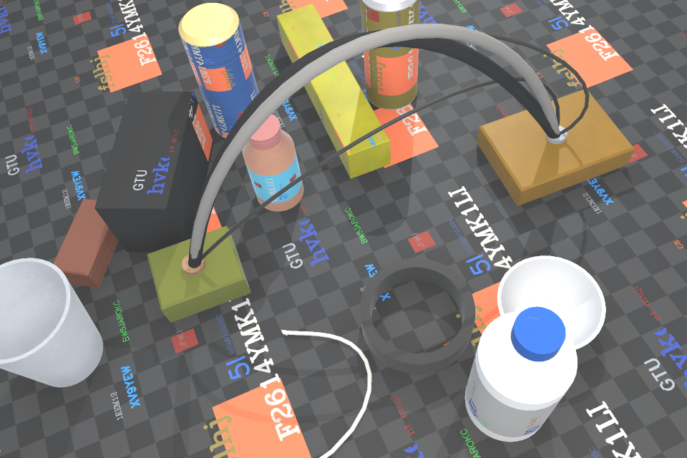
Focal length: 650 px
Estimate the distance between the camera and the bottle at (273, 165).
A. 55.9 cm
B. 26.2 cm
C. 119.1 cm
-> A
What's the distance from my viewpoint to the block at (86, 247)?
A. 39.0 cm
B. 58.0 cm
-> B
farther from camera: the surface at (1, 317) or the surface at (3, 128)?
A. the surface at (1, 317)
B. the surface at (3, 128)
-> B
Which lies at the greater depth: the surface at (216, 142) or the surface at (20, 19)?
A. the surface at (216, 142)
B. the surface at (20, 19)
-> B
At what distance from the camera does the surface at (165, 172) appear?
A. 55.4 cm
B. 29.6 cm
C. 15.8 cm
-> A
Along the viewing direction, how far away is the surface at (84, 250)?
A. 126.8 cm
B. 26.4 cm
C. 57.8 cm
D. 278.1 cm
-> C
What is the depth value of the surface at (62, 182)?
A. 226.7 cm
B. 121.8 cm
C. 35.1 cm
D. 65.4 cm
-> D
